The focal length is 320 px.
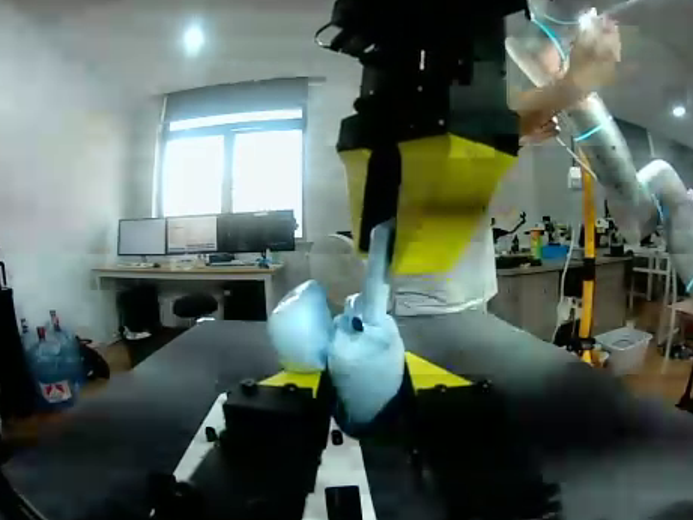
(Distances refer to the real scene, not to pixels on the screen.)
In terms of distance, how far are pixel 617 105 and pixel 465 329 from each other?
393.5cm

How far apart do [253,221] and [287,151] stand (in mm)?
876

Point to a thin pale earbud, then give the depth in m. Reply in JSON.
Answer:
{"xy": [379, 272], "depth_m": 0.096}

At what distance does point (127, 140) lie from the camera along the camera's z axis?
2454 millimetres

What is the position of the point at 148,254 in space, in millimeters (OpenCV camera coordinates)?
(-1724, -15, 2360)

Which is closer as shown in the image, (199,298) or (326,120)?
(199,298)

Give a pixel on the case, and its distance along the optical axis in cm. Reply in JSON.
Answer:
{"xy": [348, 347], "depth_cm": 9.7}

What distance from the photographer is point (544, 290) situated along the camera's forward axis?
1.40 meters

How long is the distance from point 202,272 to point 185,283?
1.809ft

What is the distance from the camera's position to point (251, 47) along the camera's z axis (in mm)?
2153

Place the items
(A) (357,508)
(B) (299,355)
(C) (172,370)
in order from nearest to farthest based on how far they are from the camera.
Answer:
(B) (299,355) → (A) (357,508) → (C) (172,370)

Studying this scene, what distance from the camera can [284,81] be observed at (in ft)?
8.88

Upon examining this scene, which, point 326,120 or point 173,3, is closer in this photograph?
point 173,3

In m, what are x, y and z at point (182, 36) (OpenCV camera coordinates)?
(-1.363, -1.750, 1.818)

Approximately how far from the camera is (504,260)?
5.237ft

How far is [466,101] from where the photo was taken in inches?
2.40

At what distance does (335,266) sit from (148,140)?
2699 millimetres

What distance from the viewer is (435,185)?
0.07 m

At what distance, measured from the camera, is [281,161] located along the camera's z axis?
2.84 metres
